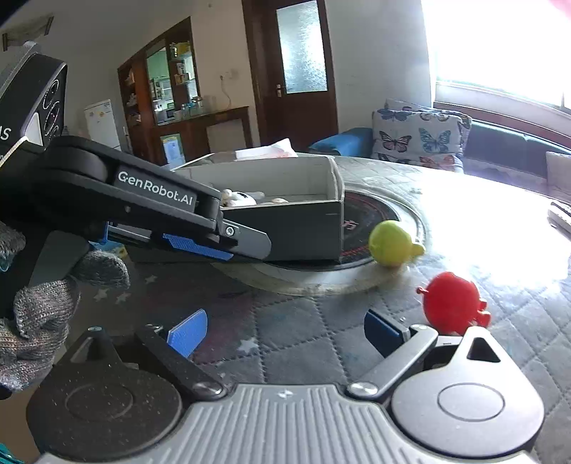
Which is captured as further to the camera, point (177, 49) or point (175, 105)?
point (175, 105)

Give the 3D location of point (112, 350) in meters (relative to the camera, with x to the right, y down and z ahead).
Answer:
(-0.054, 0.032, 0.066)

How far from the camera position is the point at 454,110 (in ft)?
5.435

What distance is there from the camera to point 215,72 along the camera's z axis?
237.5cm

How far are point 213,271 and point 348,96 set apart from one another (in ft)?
6.750

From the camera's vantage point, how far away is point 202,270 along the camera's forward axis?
29.7cm

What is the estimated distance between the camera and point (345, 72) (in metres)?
1.730

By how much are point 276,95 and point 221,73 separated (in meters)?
0.672

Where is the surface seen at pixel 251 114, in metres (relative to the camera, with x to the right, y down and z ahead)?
(-0.328, -1.350, 2.444)

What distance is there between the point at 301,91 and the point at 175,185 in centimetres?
272.7

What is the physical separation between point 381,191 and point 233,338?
1.187 feet

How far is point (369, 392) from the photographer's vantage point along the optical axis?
0.056 m

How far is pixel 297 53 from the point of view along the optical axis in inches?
83.71

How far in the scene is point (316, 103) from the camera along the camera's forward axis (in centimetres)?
220.1

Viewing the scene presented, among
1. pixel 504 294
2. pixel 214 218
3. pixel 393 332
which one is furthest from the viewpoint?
pixel 504 294

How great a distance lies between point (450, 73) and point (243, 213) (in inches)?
107.08

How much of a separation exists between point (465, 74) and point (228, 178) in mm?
2642

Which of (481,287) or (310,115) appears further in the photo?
(310,115)

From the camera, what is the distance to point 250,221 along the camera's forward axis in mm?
270

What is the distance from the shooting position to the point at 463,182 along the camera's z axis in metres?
0.459

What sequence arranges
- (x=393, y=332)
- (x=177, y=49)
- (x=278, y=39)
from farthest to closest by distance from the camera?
(x=177, y=49) > (x=278, y=39) > (x=393, y=332)

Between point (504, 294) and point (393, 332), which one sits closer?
point (393, 332)

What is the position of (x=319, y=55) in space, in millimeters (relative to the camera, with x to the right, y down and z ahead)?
(332, -1819, 2028)
